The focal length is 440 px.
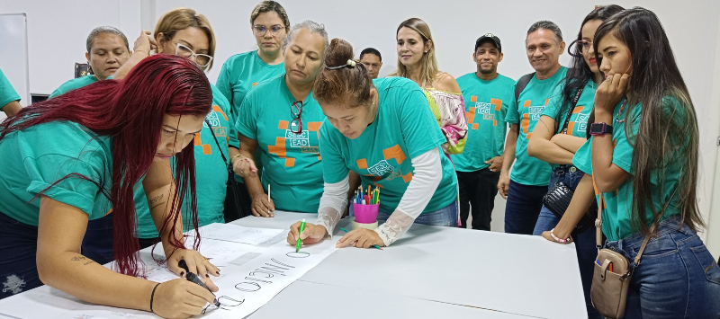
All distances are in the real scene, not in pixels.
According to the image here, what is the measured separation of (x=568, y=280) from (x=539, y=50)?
67.9 inches

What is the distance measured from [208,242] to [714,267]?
141 centimetres

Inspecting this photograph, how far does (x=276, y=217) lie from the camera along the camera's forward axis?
5.82 feet

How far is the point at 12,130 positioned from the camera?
976 millimetres

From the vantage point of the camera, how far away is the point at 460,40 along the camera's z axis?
3.69m

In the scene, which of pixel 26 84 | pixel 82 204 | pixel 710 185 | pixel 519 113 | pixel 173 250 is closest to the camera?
pixel 82 204

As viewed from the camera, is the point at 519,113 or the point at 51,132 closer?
the point at 51,132

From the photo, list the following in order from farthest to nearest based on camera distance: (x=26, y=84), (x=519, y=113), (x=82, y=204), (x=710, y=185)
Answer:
(x=26, y=84) → (x=710, y=185) → (x=519, y=113) → (x=82, y=204)

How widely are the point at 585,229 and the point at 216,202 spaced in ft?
4.46

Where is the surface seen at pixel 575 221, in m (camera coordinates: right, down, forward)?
(0.70, 0.20, 1.44)

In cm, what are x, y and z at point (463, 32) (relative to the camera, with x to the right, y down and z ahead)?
(86, -105, 367)

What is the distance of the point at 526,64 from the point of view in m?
3.53

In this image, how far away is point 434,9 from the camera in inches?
146

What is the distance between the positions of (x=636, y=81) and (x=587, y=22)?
2.33 ft

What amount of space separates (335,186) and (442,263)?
52 cm

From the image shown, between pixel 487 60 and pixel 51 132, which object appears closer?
pixel 51 132

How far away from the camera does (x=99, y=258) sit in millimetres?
1257

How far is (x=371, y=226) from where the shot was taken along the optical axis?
1479 millimetres

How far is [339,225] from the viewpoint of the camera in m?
1.65

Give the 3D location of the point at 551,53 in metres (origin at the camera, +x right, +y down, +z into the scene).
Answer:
(1.07, -0.59, 2.48)

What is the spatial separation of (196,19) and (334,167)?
0.91 m

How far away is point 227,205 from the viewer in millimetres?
1972

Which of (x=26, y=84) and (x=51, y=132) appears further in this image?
(x=26, y=84)
